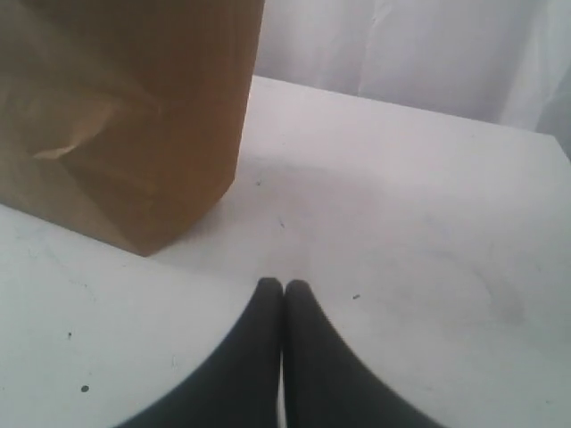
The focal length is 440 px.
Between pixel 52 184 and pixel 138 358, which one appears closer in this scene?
pixel 138 358

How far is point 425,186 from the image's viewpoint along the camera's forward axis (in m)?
0.511

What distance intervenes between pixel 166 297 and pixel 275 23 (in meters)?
0.569

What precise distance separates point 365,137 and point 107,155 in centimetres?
36.7

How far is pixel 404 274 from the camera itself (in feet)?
1.255

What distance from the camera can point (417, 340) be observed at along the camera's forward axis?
0.326 m

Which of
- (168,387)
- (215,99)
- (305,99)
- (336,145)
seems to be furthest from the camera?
(305,99)

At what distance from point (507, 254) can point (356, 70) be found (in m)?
0.441

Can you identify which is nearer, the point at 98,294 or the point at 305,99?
the point at 98,294

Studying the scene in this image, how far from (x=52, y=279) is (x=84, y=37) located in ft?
0.571

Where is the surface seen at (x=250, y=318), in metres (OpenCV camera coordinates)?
(-0.007, 0.026, 0.093)

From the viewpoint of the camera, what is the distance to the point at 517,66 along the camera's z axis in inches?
27.43

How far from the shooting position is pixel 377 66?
74.8cm

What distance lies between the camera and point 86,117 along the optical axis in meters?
0.323

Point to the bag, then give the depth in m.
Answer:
(126, 117), 0.319 m

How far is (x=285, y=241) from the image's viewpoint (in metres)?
0.398

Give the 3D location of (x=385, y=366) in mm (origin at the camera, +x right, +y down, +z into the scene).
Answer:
(70, 117, 303)

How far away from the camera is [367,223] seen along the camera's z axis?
0.438 metres
